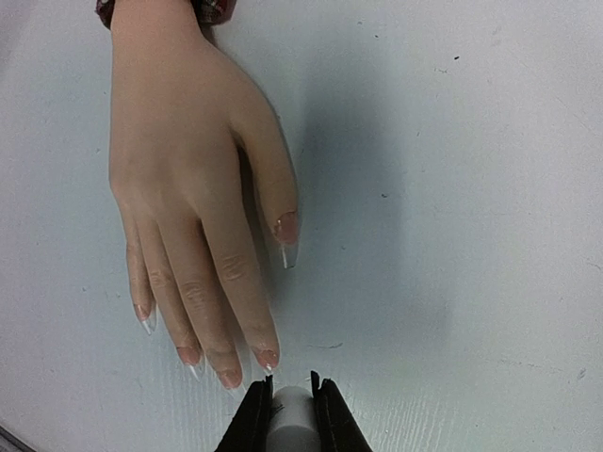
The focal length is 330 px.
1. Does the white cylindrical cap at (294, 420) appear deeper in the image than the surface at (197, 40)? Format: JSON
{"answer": false}
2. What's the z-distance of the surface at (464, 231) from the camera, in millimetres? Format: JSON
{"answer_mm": 140}
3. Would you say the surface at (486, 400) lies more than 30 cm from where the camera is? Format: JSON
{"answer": false}
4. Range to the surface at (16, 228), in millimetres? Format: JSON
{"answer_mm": 176}
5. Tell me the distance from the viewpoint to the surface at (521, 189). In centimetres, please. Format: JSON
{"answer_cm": 13.7}
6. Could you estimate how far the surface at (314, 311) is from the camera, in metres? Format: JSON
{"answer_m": 0.146}
